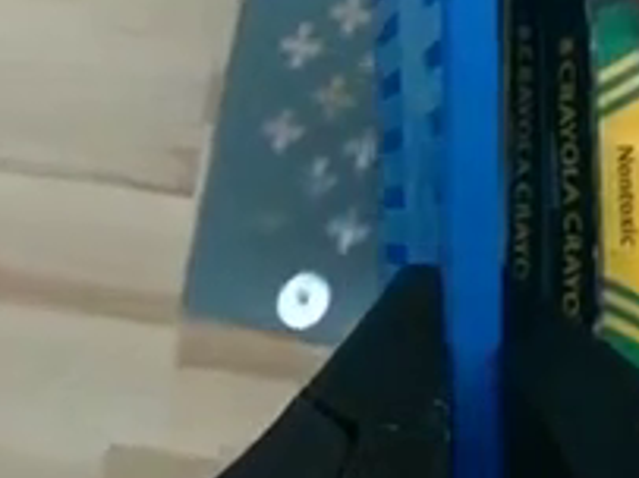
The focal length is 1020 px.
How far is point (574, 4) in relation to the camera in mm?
146

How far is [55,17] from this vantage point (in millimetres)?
335

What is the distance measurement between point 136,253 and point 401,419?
0.924 feet

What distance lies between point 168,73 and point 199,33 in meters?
0.017

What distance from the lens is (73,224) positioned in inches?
13.66

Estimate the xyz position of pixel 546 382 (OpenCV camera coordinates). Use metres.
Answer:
(0.017, 0.011, 0.078)

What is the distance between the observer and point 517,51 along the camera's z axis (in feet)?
0.476

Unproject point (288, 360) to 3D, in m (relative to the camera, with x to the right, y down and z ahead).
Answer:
(-0.010, 0.040, 0.347)

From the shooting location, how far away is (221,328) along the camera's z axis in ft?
1.143

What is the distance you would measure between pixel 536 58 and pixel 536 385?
0.078m

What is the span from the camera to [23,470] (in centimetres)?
36.5

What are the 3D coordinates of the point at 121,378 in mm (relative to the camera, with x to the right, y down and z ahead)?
(-66, 46, 355)

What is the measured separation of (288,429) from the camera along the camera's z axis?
72 mm

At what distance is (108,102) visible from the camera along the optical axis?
33.8cm

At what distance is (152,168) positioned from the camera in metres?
0.341
